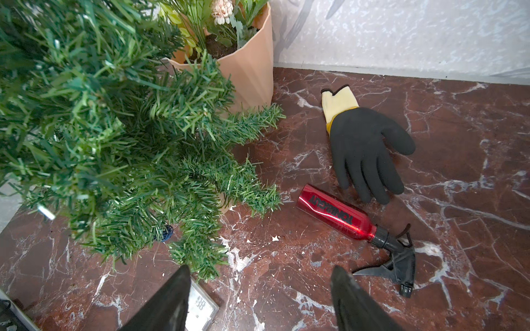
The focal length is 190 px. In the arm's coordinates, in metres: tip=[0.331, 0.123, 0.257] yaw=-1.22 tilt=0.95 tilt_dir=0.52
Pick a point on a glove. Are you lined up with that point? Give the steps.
Glove: at (356, 125)
Spot straight below the gripper: (293, 270)
Offset right in the image ≈ 0.138 m
Offset up in the image ≈ 0.231 m
Image right, in the arm's axes = (cos(yaw), sin(yaw)) = (cos(-1.22), sin(-1.22)) = (0.344, -0.939)
Image up, in the arm's axes = (-sin(yaw), cos(yaw)) = (0.939, 0.344)
Move = offset right × image right + offset up × image up = 0.138 × (0.344, -0.939) + 0.231 × (0.939, 0.344) = (0.264, -0.050) m
Goal = tip + move = (0.331, 0.123) + (0.264, -0.050) = (0.595, 0.073) m
Distance to move = √(0.264² + (-0.050)²) = 0.269 m
Lined up (within 0.02 m)? 0.269 ≥ 0.02, so no
